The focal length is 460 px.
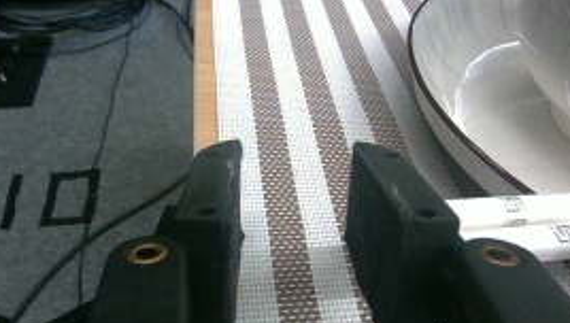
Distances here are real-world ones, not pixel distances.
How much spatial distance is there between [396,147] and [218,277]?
119mm

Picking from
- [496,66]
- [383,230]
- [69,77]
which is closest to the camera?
[383,230]

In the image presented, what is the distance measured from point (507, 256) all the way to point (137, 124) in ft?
3.605

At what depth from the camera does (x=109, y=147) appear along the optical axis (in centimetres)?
103.2

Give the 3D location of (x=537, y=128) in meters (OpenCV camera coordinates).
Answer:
(0.096, -0.013, 0.184)

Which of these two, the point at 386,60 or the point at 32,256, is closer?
the point at 386,60

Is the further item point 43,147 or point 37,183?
point 43,147

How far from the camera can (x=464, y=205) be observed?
9.8 centimetres

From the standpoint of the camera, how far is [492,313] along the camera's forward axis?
2.35 inches

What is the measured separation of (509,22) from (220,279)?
0.202 metres

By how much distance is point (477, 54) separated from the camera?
8.27 inches

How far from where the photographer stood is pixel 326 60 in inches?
8.56

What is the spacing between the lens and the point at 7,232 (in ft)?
2.808

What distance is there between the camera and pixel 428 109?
154 mm

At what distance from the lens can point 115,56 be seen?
1276 mm

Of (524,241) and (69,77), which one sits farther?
(69,77)

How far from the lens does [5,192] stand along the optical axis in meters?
0.921

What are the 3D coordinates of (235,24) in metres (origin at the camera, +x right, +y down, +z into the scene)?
(-0.026, -0.070, 0.235)

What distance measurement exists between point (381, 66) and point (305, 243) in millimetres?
106

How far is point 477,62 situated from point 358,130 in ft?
0.218

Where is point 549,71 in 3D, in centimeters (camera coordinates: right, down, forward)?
(8.2, -2.8, 14.9)

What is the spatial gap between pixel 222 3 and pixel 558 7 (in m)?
0.163

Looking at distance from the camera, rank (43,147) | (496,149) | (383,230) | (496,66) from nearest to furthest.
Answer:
(383,230) < (496,149) < (496,66) < (43,147)
